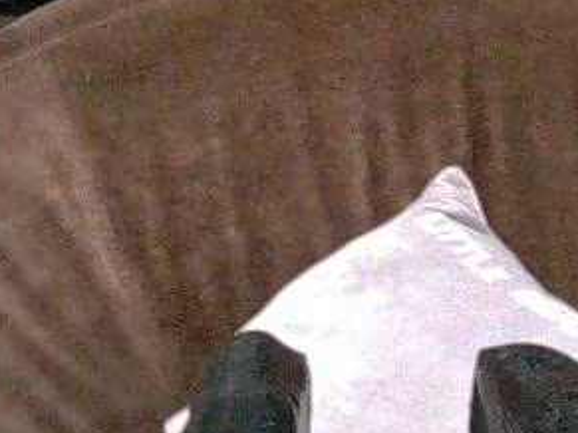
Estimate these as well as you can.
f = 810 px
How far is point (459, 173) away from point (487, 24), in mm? 99 mm
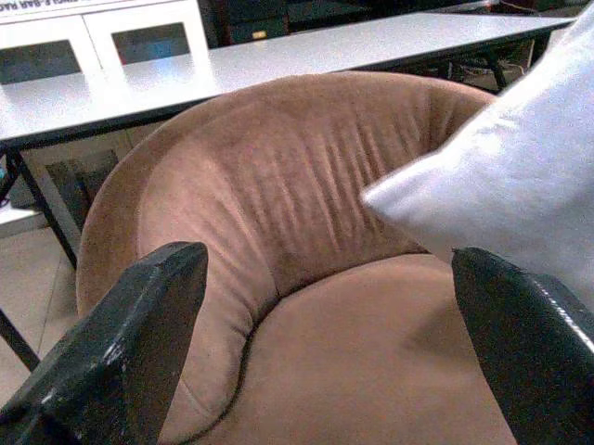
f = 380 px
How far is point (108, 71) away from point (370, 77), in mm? 761 mm
